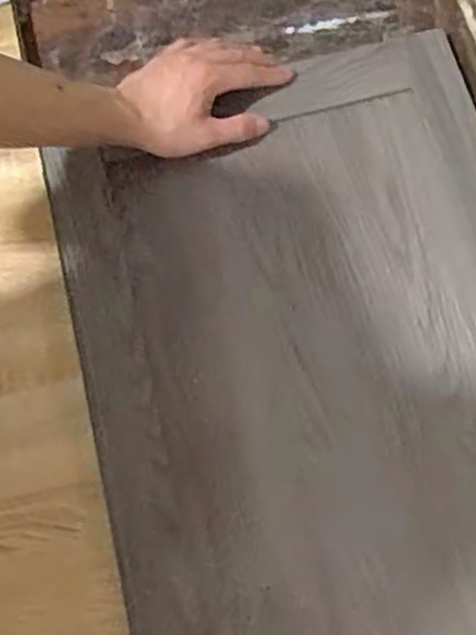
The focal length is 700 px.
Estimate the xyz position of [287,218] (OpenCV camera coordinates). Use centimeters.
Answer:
(4.6, -8.7, 60.1)

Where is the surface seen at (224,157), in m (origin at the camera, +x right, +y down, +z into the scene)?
(-0.009, -0.142, 0.612)

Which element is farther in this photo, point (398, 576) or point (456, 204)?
point (456, 204)

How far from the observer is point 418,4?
0.656 metres

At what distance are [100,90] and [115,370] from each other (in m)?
0.224

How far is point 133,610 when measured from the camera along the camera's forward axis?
1.740ft

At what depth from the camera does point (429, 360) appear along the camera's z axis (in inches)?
22.60

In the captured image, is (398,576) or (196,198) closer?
(398,576)

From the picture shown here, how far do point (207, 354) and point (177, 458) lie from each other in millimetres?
85

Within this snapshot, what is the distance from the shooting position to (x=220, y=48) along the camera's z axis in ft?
2.003

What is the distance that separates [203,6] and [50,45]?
0.148 metres

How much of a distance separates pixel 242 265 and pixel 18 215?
18.9 cm

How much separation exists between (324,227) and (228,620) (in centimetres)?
31.5

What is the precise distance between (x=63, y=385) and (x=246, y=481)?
16.1cm

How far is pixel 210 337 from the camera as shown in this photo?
0.586 m

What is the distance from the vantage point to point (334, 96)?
624mm

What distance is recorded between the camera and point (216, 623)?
52.6 centimetres

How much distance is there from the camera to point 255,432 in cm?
56.7

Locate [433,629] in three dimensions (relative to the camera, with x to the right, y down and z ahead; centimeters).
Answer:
(14.7, 22.9, 51.6)

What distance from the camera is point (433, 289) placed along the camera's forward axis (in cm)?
58.5
